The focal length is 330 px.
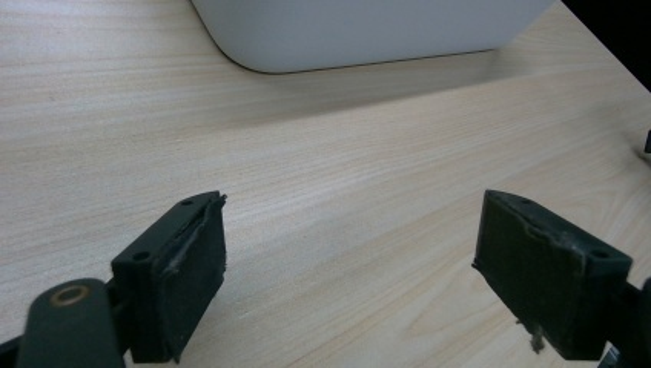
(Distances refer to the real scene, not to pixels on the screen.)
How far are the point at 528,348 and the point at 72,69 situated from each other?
9.77 inches

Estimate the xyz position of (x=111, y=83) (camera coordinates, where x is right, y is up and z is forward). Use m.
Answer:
(-0.093, 0.044, 0.144)

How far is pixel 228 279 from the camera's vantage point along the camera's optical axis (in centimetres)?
12.5

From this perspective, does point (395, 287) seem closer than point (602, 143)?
Yes

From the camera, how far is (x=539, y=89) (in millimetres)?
328

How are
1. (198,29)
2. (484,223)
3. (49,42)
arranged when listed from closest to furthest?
(484,223)
(49,42)
(198,29)

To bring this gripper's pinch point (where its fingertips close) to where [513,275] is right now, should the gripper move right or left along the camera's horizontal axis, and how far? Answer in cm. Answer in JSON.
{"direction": "right", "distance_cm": 3.6}

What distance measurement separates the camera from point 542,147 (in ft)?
0.898

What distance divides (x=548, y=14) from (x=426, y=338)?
0.517 metres

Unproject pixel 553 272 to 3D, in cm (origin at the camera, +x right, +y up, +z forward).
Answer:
(4.7, -1.8, 6.9)

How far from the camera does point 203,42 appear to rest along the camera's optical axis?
0.580 ft

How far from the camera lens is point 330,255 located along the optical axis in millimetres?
147

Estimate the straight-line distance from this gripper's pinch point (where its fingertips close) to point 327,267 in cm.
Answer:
4.2

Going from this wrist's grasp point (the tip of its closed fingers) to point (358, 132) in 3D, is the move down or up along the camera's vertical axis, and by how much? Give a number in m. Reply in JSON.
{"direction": "up", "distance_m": 0.037}

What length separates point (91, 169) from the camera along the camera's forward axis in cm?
12.3

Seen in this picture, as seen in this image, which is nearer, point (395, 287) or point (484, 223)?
point (484, 223)

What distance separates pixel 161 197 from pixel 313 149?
0.075 m

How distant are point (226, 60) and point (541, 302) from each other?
0.172 metres

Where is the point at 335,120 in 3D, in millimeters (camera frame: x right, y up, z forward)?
(5, 36, 189)

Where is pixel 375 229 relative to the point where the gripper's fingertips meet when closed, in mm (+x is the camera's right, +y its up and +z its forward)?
(15, -15, 50)

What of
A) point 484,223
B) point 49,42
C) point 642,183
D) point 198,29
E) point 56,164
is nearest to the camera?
point 484,223

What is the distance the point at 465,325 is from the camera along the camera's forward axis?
0.157 m

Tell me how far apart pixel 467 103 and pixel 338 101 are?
0.120 meters

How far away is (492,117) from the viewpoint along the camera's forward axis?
0.864 feet

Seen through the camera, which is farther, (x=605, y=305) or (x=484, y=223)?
(x=484, y=223)

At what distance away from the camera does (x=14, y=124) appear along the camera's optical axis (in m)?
0.120
